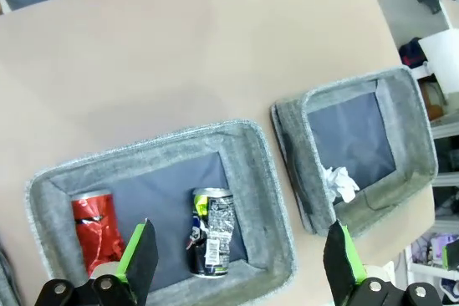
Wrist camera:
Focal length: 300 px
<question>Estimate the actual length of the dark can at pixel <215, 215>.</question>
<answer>About 11.3 cm, I think.</answer>
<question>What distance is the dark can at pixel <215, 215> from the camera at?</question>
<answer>Approximately 37.5 cm.</answer>
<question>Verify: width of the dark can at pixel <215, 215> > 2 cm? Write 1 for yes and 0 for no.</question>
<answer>1</answer>
